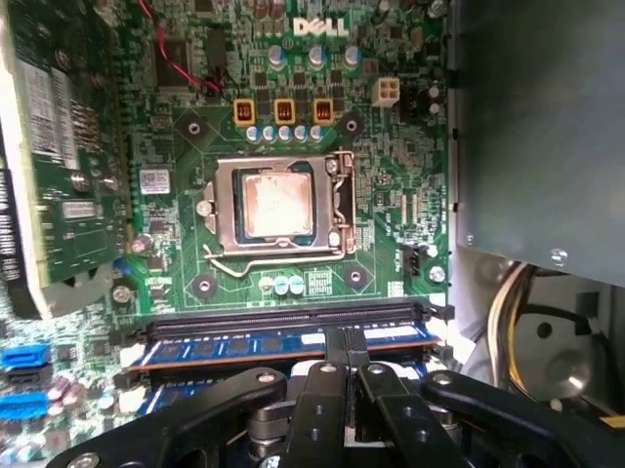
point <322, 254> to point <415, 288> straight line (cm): 5.2
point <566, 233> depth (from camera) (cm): 13.2
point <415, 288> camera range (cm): 20.1
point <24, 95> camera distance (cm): 10.8
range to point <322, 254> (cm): 19.1
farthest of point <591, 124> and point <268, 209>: point <268, 209>
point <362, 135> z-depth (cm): 18.9
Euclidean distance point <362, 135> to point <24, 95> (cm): 13.4
